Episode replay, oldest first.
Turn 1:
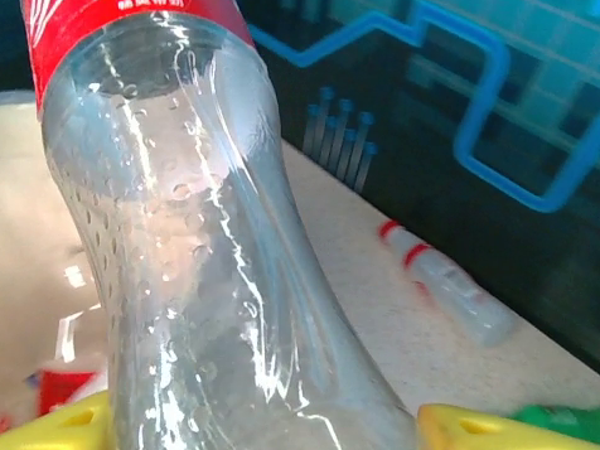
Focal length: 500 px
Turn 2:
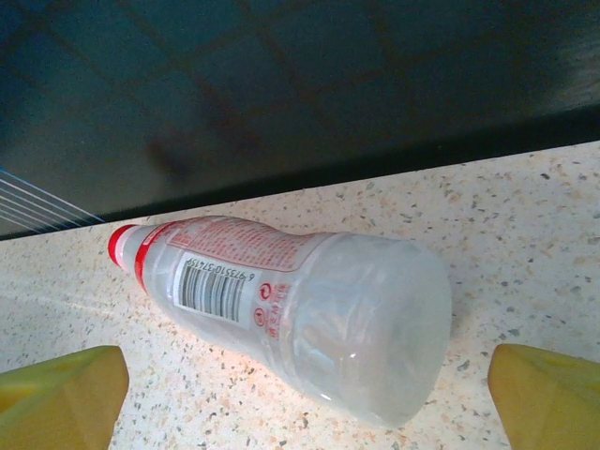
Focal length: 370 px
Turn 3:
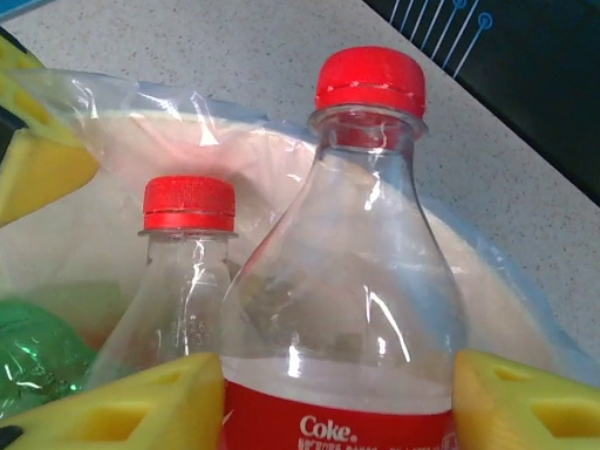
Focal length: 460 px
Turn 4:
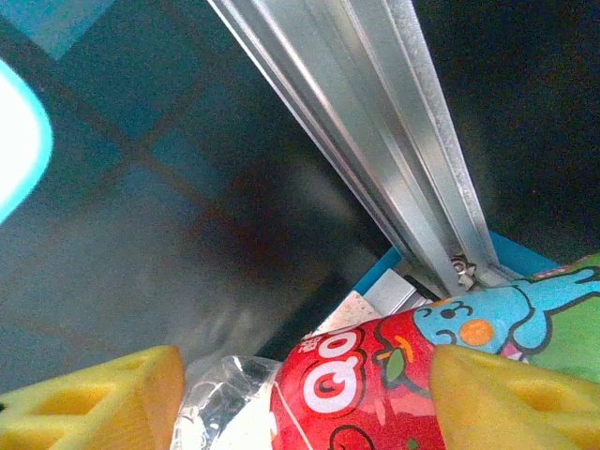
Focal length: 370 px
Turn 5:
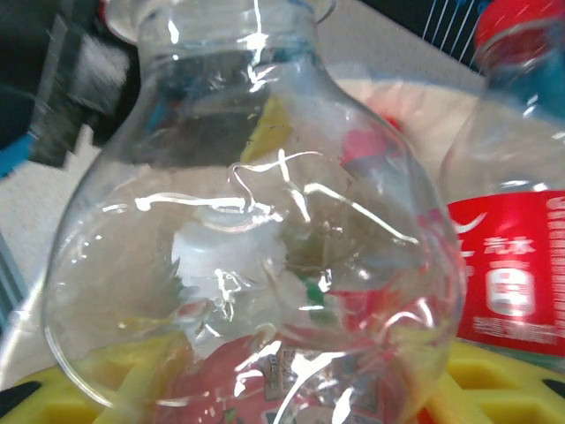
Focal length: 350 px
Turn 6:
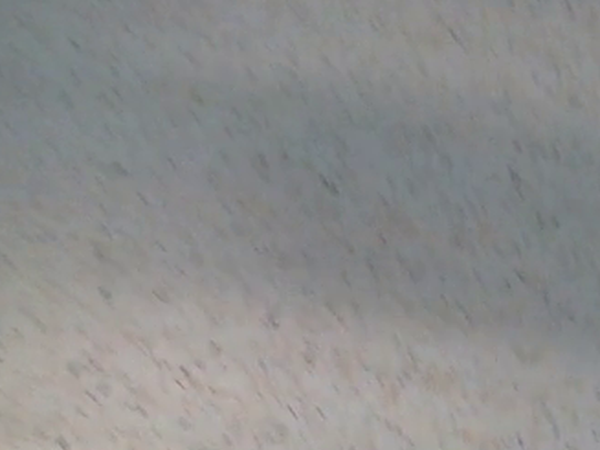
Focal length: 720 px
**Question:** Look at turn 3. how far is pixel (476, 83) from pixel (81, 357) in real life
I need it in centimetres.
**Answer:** Around 49.0 cm

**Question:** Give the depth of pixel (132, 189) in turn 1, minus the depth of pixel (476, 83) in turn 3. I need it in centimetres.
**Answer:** -43.4 cm

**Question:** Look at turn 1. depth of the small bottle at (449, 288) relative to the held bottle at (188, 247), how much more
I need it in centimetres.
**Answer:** Around 50.2 cm

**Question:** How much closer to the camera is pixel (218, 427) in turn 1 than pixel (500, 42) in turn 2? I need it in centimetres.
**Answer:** 4.3 cm

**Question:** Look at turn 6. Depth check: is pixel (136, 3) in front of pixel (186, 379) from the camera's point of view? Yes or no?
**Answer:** No

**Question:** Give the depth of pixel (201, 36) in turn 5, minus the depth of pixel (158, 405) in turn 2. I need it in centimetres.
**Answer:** -7.7 cm

